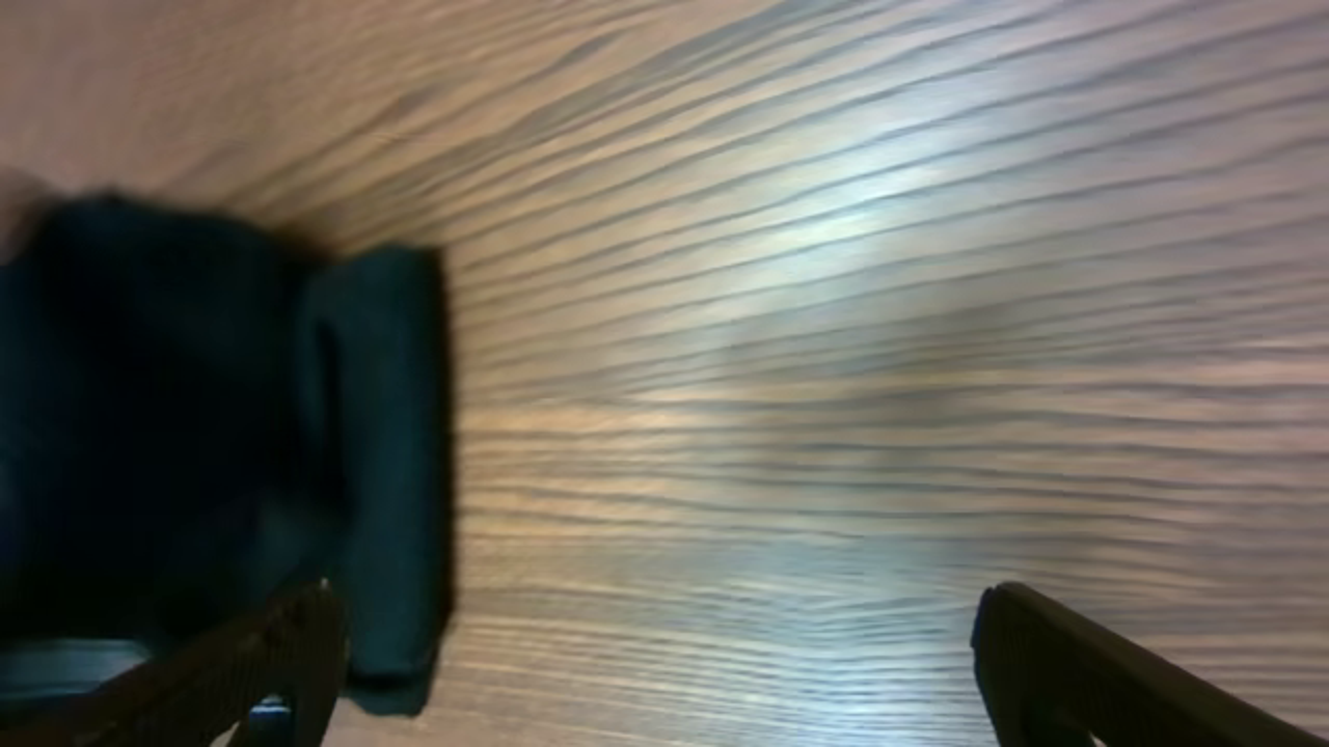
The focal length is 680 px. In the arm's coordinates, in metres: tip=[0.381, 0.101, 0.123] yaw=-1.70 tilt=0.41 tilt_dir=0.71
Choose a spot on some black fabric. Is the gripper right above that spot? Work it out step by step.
Black fabric: at (223, 382)
Going straight down, the gripper lands at: (785, 415)
Gap right in the image ≈ -0.210 m
Gap up in the image ≈ 0.004 m
Image right, in the arm's axes = (cos(yaw), sin(yaw)) = (cos(-1.70), sin(-1.70)) = (-0.129, -0.992)
Image up, in the arm's axes = (-sin(yaw), cos(yaw)) = (0.992, -0.129)
Move = gap right × image right + gap up × image up = -0.210 × (-0.129, -0.992) + 0.004 × (0.992, -0.129) = (0.031, 0.208) m
Target = tip + move = (0.381, 0.101) + (0.031, 0.208) = (0.412, 0.309) m
Length of the move = √(0.031² + 0.208²) = 0.210 m
Lined up (within 0.02 m)? 0.210 ≥ 0.02, so no
